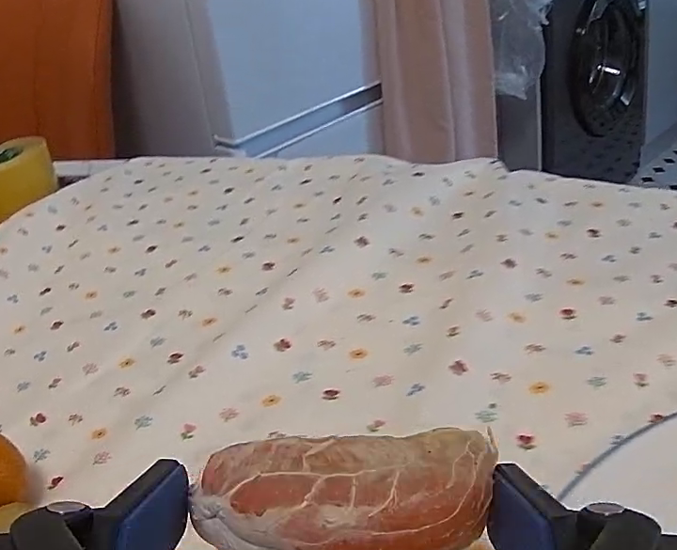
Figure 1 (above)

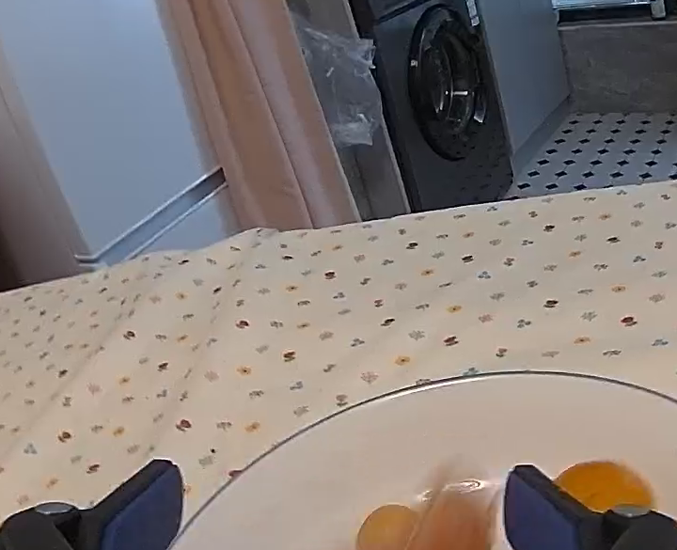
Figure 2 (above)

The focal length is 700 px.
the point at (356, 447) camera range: 25 centimetres
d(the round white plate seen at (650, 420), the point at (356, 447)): 11 centimetres
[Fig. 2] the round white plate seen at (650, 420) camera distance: 22 centimetres
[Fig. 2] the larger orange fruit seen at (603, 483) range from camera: 20 centimetres
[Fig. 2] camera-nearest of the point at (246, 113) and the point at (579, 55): the point at (246, 113)
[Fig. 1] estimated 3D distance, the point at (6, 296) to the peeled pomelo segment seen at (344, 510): 35 centimetres
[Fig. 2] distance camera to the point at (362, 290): 42 centimetres
